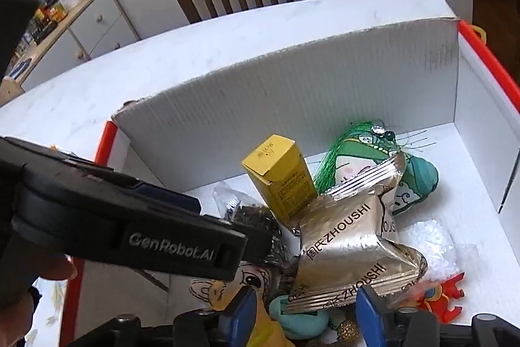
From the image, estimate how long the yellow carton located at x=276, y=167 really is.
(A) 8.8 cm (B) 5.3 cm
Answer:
B
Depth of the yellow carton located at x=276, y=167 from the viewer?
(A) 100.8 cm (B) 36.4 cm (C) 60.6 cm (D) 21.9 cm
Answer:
D
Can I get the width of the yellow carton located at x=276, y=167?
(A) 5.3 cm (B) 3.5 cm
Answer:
B
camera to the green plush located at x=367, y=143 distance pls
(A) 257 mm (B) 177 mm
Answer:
A
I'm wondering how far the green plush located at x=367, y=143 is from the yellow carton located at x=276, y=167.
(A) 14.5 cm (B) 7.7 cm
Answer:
B
